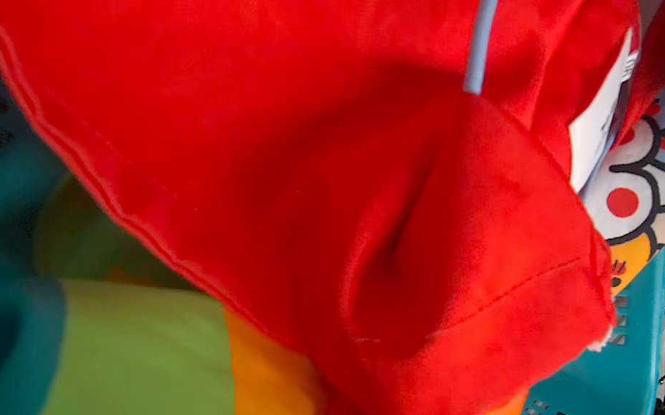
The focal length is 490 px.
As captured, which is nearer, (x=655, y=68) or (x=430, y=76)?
(x=430, y=76)

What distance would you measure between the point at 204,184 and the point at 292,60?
0.029m

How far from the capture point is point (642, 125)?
0.660 feet

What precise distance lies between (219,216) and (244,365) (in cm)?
2.8

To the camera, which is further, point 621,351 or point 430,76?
point 621,351

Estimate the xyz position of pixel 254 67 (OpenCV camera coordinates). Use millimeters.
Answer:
(-15, -25, 100)

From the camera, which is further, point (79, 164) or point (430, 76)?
point (430, 76)

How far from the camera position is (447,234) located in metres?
0.089

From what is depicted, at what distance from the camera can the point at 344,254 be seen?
9.1 centimetres

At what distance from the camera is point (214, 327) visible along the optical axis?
0.090m

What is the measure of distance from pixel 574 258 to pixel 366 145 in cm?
4.4

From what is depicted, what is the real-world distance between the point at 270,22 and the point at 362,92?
0.022 meters

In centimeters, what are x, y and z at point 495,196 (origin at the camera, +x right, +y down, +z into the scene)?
(3.0, -0.1, 9.0)

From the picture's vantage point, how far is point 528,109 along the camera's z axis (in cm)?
12.4

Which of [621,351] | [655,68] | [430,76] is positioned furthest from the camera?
[621,351]

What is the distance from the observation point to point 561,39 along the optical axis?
14.9cm

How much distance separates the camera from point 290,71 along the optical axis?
0.337ft

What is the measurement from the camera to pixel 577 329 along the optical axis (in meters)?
0.089

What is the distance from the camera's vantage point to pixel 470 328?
0.086 metres

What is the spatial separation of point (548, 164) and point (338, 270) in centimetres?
4.3

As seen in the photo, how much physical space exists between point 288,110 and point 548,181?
52mm

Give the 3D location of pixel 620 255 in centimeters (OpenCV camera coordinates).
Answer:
(12.2, 2.0, 20.6)

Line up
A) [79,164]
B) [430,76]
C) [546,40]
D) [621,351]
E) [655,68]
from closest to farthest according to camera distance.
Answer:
1. [79,164]
2. [430,76]
3. [546,40]
4. [655,68]
5. [621,351]
